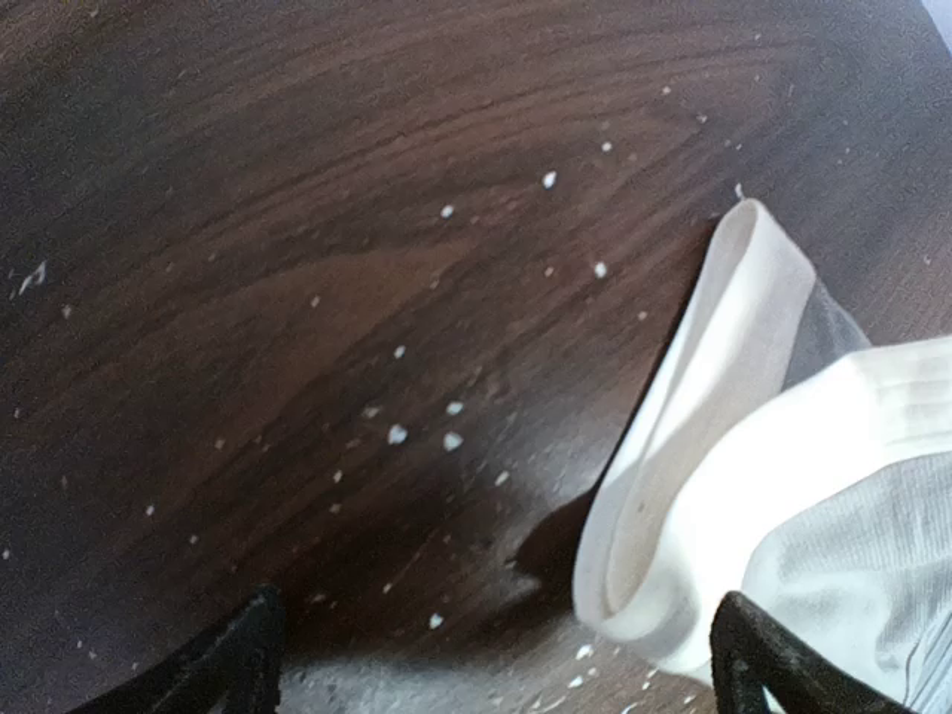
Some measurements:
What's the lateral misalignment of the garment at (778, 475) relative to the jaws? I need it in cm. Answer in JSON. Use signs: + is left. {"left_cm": -7.9}
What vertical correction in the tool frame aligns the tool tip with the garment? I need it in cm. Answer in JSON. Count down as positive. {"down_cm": -0.9}
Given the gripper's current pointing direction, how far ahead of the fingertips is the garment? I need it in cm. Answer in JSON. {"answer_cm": 3.7}
